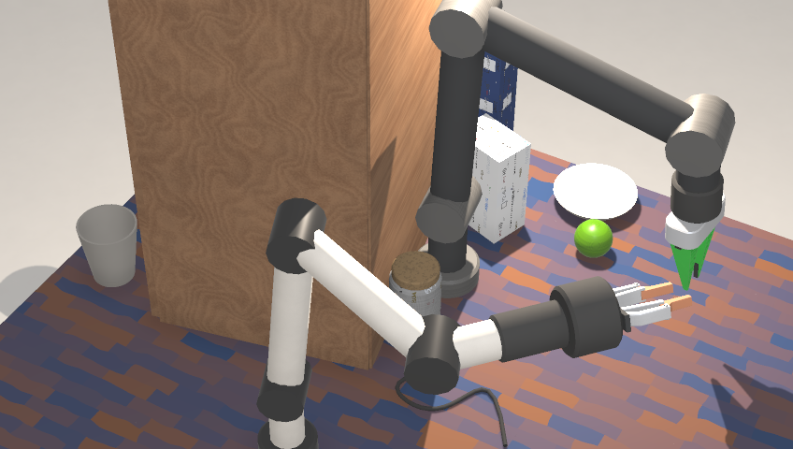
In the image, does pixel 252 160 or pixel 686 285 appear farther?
pixel 686 285

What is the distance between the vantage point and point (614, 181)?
245.4cm

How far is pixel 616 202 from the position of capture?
7.977 feet

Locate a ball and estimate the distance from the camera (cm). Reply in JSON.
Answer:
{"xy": [593, 238], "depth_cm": 230.8}

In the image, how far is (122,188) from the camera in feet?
11.40

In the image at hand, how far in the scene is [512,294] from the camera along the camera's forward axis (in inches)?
90.16

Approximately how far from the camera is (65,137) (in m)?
3.60

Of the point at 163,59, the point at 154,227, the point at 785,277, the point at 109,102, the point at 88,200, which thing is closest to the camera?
the point at 163,59

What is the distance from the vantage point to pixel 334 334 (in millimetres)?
2152

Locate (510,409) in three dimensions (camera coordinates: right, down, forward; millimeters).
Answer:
(152, 247, 2130)

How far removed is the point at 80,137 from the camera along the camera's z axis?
11.820 feet

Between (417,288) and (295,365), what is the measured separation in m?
0.26

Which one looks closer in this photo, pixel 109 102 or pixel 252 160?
pixel 252 160

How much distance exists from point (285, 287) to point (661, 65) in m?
2.17

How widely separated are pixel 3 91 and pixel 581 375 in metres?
2.01

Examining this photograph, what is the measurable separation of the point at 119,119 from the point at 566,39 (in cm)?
109.8

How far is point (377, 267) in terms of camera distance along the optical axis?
208.6cm

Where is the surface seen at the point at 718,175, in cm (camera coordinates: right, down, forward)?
(40.7, -6.2, 201.0)
